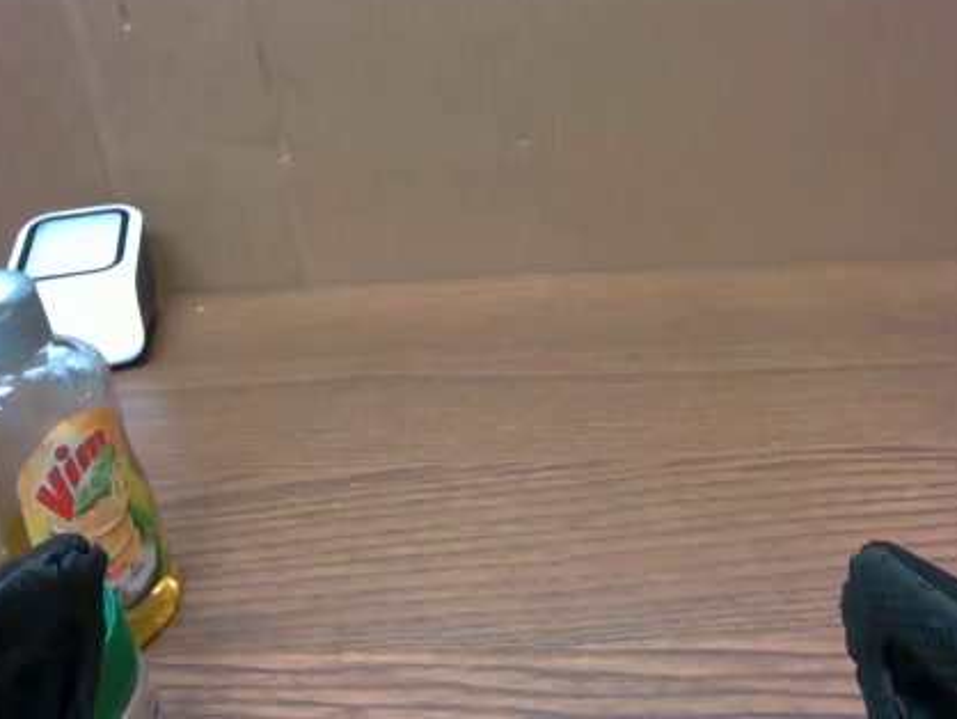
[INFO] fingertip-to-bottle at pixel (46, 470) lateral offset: left: 0.159 m
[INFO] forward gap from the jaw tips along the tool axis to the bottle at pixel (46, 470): 0.142 m
